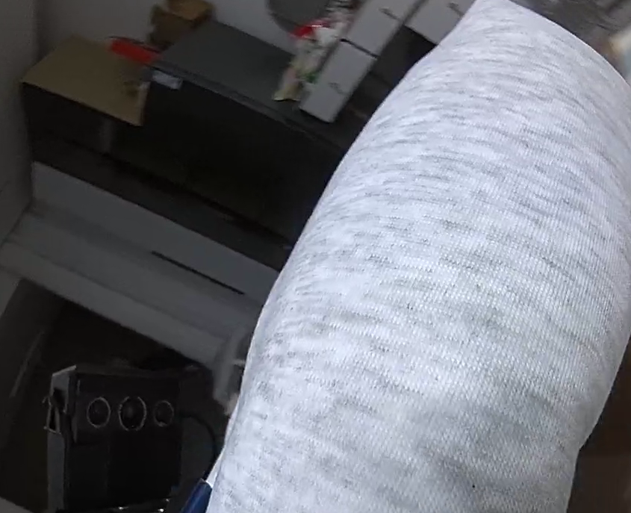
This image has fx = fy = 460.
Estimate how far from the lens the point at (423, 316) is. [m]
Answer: Roughly 0.084 m from the viewpoint.
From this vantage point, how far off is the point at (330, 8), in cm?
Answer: It's 168.8 cm away.
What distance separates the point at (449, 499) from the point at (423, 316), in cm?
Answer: ~3.4 cm
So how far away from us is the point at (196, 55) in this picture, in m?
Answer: Maybe 1.934 m.
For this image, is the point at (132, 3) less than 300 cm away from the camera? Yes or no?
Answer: yes
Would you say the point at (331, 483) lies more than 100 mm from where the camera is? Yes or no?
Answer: no
